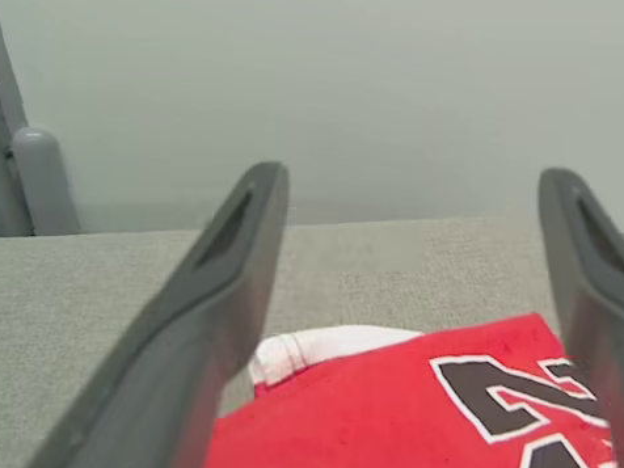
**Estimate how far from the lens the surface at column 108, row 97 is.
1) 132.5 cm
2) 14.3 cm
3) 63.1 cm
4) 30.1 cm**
3

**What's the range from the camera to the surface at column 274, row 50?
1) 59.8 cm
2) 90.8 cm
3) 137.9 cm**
1

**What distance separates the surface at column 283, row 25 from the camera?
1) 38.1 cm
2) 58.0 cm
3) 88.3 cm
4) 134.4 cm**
2

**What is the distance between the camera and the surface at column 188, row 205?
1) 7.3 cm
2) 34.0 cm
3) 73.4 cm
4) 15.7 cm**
3

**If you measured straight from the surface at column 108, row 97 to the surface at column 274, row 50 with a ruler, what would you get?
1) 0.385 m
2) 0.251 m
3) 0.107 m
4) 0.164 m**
4

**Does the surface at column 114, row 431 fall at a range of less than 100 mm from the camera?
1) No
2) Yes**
2

